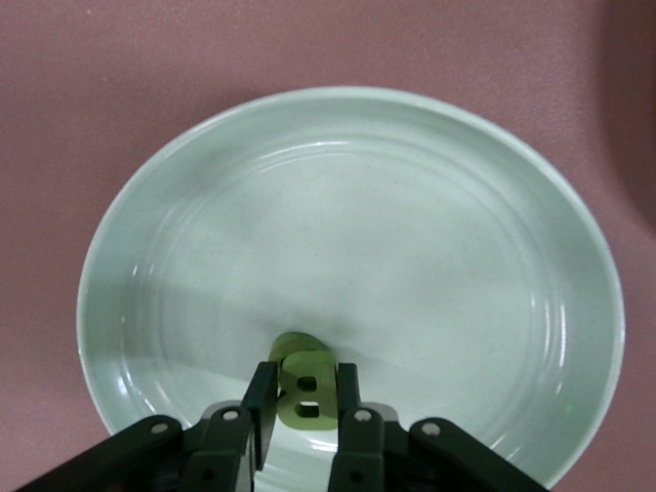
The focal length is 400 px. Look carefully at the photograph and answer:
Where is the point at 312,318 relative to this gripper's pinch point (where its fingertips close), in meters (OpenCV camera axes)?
(0.002, -0.034, 0.001)

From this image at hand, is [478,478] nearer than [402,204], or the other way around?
[478,478]

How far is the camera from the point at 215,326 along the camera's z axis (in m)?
0.168

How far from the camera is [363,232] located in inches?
5.97

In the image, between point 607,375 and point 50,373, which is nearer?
point 607,375

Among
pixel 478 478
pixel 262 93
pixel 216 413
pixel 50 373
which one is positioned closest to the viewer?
pixel 478 478

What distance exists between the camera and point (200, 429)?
118mm

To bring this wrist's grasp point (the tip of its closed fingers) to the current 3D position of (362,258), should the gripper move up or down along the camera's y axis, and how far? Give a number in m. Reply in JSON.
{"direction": "up", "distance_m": 0.059}

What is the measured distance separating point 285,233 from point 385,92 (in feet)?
0.212

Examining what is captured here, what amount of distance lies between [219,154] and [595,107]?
13.1 cm

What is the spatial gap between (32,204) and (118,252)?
5.2 centimetres

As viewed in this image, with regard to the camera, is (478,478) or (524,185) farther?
(524,185)

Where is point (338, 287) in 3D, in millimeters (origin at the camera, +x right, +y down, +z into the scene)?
(3, 15, 160)

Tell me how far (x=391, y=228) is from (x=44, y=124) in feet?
0.446

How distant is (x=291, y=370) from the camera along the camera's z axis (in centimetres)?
15.4

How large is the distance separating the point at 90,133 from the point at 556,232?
0.172m

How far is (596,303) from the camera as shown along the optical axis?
13.8 centimetres

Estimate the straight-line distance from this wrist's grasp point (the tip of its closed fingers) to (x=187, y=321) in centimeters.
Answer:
6.0

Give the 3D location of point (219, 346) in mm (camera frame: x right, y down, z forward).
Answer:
(-48, 42, 172)

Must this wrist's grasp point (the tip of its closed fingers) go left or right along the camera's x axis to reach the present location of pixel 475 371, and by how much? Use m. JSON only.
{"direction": "right", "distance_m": 0.072}

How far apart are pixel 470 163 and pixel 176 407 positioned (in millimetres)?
159

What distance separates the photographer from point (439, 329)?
6.47 inches

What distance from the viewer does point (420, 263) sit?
0.509ft

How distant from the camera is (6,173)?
155 millimetres

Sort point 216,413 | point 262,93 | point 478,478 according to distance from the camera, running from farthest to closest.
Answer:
point 262,93 > point 216,413 > point 478,478

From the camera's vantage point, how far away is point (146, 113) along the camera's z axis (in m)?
0.145

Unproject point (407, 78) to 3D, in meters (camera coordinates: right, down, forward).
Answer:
(0.026, -0.060, 0.138)
